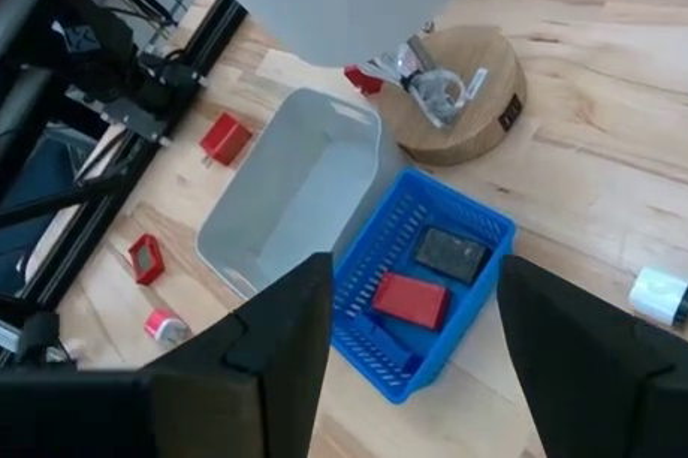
Relative to the camera, the red block seen at (412, 300) sits at a depth of 16 inches.
